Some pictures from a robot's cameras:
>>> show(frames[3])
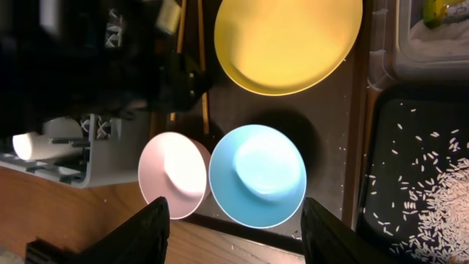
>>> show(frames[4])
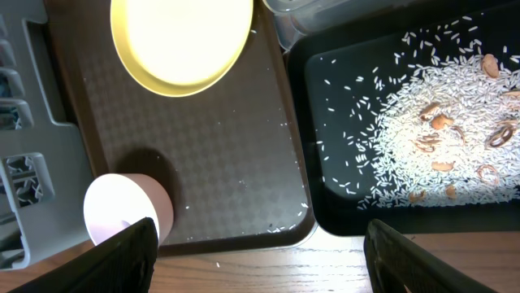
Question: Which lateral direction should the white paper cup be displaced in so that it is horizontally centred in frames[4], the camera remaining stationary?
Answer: Right

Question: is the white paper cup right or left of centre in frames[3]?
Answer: Left

